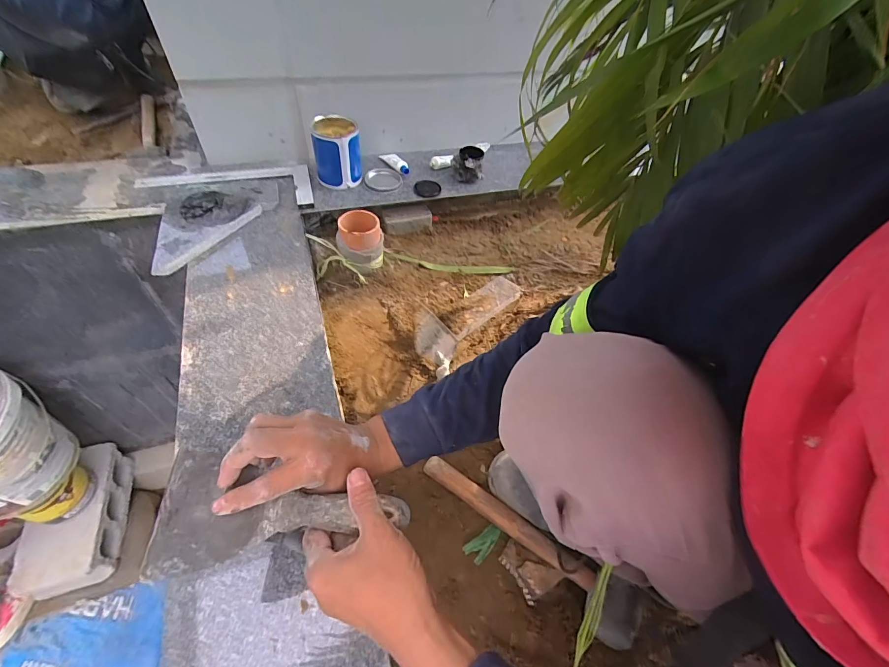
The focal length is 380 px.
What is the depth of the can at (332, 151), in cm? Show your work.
Edges: (333, 114), (339, 189)
True span parallel to the image plane ≈ 16.9 cm
Apparent span = √((339 − 333)² + (189 − 114)²) = 75 px
Depth = focal length × true span ÷ apparent span = 380 × 16.9 ÷ 75 = 85.6 cm
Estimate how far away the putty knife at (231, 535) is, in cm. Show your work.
Edges: (142, 569), (410, 511)
True span parallel to the image plane ≈ 23.1 cm
Apparent span = √((410 − 142)² + (569 − 511)²) = 274 px
Depth = focal length × true span ÷ apparent span = 380 × 23.1 ÷ 274 = 32.0 cm
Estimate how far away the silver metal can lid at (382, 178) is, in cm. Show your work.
Edges: (363, 179), (402, 179)
True span parallel to the image plane ≈ 9.4 cm
Apparent span = 402 − 363 = 39 px
Depth = focal length × true span ÷ apparent span = 380 × 9.4 ÷ 39 = 91.6 cm
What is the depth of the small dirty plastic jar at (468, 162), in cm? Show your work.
Edges: (468, 145), (468, 183)
True span parallel to the image plane ≈ 9.4 cm
Apparent span = 183 − 145 = 38 px
Depth = focal length × true span ÷ apparent span = 380 × 9.4 ÷ 38 = 94.0 cm
